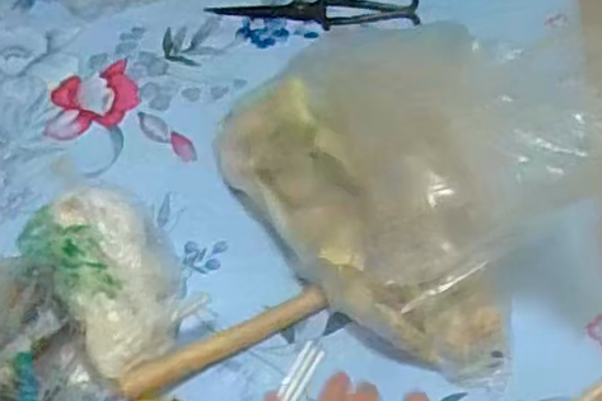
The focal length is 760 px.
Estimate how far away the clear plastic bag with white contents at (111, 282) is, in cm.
55.1
